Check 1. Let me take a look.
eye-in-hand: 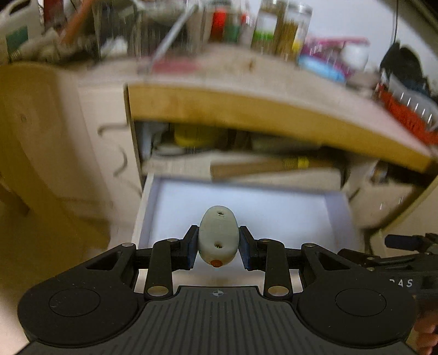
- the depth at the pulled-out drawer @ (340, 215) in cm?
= 40.5
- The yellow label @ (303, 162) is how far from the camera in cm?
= 37.7
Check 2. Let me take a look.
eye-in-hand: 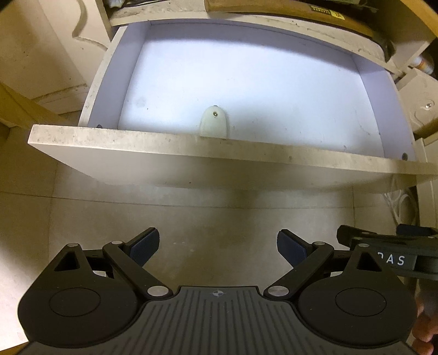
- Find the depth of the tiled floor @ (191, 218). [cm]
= 30.9
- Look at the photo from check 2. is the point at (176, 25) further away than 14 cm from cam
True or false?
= true
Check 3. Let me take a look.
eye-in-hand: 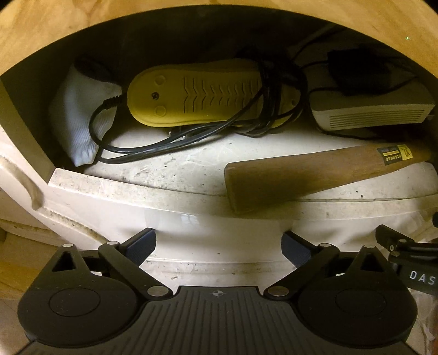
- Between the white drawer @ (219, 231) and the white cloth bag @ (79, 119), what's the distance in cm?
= 13.8
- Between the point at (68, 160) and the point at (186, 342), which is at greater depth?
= point at (68, 160)
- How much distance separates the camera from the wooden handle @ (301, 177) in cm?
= 12.4
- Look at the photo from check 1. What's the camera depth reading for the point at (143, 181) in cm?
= 34.9
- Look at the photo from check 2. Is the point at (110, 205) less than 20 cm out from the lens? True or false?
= false
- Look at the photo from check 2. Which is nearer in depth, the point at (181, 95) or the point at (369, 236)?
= point at (369, 236)
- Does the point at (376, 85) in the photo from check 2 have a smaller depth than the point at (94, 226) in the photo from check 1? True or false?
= true
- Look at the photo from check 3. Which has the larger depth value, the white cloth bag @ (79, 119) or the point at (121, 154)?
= point at (121, 154)
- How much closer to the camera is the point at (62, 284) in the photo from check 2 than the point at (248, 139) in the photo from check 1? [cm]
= 33.7
